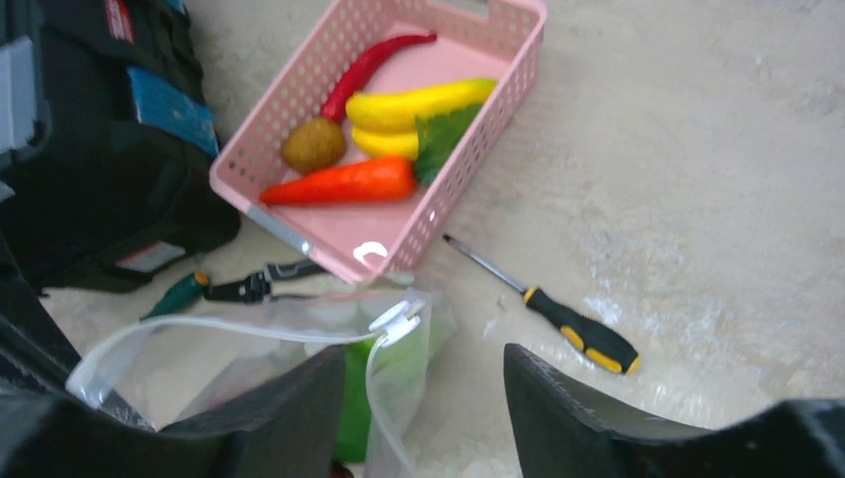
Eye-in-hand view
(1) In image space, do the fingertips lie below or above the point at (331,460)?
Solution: above
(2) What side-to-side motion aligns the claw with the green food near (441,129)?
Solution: 1.6 cm to the right
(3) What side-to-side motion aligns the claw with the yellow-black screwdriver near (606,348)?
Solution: 14.2 cm to the right
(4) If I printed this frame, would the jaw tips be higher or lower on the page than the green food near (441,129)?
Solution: lower
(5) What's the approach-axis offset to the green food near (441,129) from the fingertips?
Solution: about 27.1 cm
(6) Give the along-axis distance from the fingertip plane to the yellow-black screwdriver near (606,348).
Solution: about 11.1 cm
